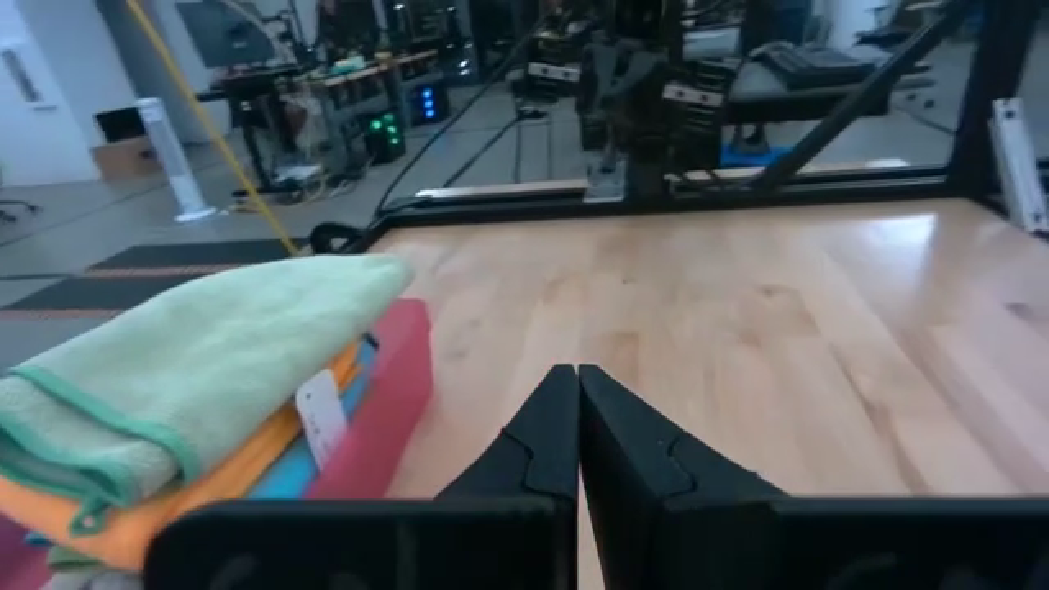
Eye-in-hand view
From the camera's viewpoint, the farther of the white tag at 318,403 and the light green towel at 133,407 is the white tag.
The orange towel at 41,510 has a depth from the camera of 0.21 metres.
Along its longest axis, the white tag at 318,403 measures 0.04 metres.
